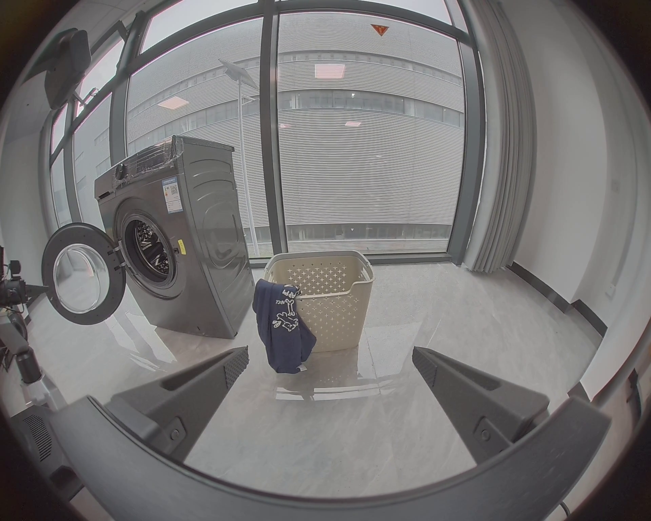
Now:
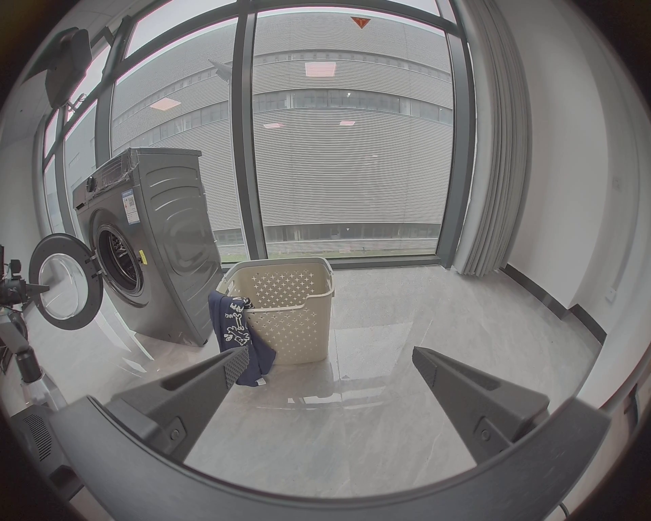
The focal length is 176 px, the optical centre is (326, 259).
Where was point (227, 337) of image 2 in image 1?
[275, 323]
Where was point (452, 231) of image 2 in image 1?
[463, 230]
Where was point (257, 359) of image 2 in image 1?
[301, 345]
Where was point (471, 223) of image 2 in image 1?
[480, 222]
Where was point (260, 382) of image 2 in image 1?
[302, 368]
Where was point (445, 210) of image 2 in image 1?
[456, 211]
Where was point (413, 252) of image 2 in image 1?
[426, 250]
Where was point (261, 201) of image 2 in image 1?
[284, 198]
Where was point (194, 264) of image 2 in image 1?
[226, 258]
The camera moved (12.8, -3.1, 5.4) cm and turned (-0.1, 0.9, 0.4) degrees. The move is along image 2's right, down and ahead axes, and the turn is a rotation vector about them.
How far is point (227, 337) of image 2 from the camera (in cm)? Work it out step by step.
In image 1: (275, 323)
Lens distortion: too large to triangulate
Estimated depth ≈ 45.1 cm
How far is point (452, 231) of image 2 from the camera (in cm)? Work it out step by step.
In image 1: (463, 230)
Lens distortion: too large to triangulate
Estimated depth ≈ 116.3 cm
